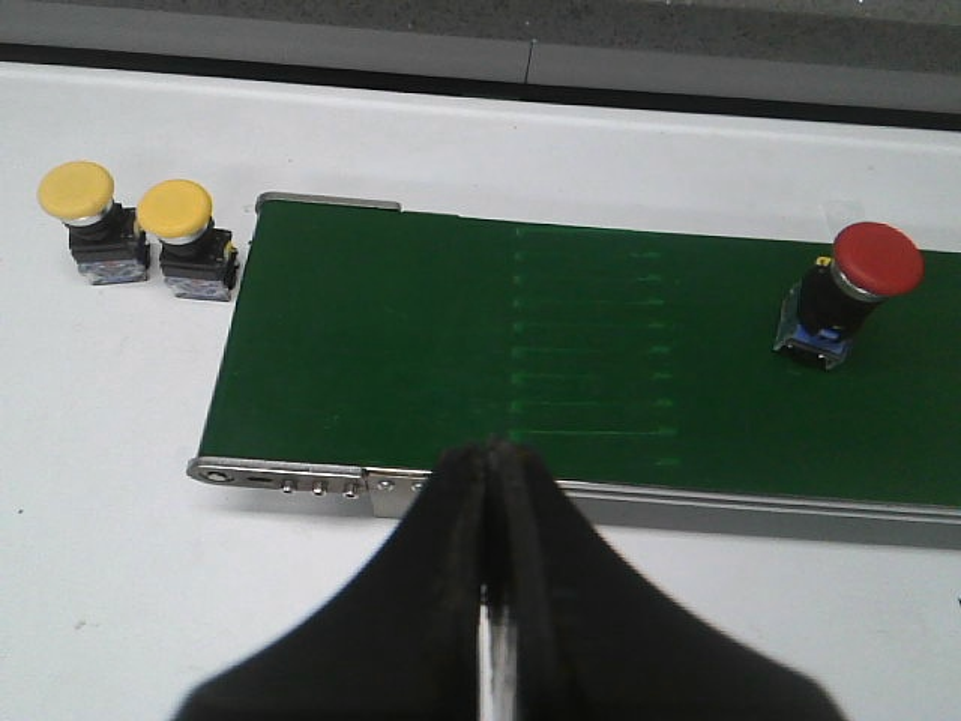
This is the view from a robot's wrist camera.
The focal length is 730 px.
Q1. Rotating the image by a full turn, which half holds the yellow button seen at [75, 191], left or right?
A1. Left

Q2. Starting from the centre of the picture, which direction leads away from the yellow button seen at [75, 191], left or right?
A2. Right

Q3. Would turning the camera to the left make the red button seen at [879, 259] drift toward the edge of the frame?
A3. Yes

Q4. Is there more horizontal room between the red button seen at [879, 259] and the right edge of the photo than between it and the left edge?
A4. No

